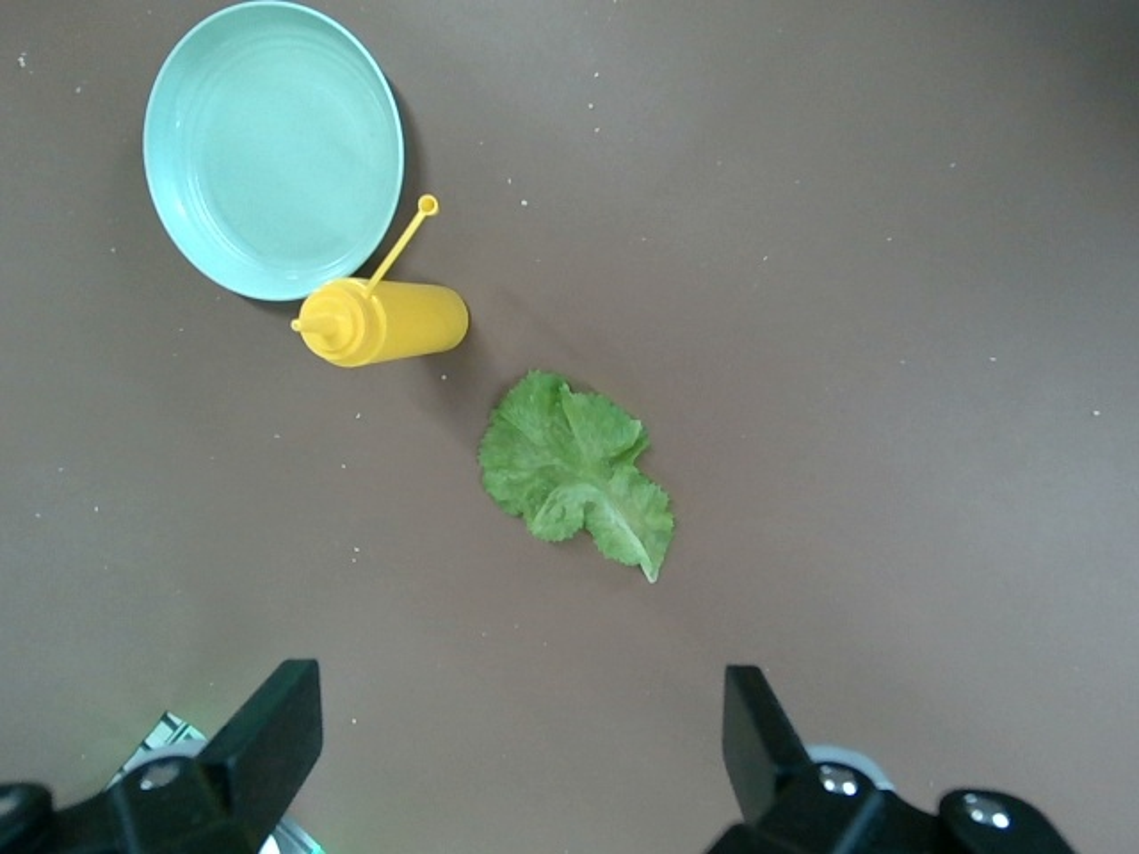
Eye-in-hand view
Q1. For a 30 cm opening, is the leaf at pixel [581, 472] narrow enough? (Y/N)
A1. Y.

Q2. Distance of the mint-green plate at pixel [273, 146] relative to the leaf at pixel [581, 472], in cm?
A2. 32.4 cm.

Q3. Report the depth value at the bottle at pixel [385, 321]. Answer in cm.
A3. 36.5 cm.

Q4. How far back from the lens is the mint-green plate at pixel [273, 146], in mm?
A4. 495 mm.

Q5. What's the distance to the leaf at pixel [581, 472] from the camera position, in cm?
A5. 49.3 cm.

